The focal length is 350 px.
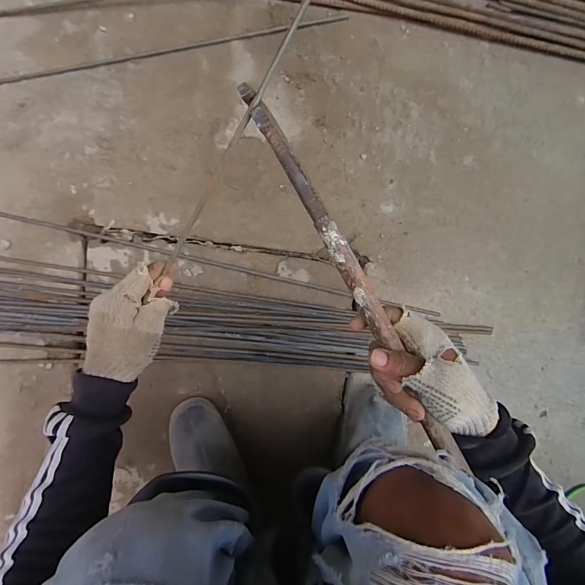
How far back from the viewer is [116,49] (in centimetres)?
61.8

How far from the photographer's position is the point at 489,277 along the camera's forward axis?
2.102 ft

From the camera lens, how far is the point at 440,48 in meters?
0.631

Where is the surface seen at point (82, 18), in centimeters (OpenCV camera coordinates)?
(-36.8, -48.2, 61.8)

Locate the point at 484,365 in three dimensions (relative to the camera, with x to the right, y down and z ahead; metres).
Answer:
(0.347, 0.132, 0.636)

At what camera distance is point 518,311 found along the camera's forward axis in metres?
0.639

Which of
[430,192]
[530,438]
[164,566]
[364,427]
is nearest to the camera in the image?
[164,566]

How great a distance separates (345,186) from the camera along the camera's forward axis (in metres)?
0.636

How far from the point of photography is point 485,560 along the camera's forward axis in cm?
18.9

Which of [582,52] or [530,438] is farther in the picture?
[582,52]

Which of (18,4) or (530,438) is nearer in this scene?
(530,438)

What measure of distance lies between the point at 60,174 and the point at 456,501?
0.724m

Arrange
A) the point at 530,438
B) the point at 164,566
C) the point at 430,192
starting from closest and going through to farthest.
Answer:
the point at 164,566
the point at 530,438
the point at 430,192

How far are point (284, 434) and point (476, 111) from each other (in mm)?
678

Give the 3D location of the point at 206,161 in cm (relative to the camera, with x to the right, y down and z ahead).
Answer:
(-15.1, -23.0, 61.8)

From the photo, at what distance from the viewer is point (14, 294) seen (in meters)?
0.603

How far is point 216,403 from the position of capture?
2.058ft

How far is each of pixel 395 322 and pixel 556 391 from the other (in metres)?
0.502

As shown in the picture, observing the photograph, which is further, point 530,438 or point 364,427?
point 364,427

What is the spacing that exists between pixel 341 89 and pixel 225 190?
27.7 centimetres

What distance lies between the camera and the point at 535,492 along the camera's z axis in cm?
32.4

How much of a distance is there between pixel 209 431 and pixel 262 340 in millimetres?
173

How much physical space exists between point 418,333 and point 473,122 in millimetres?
506
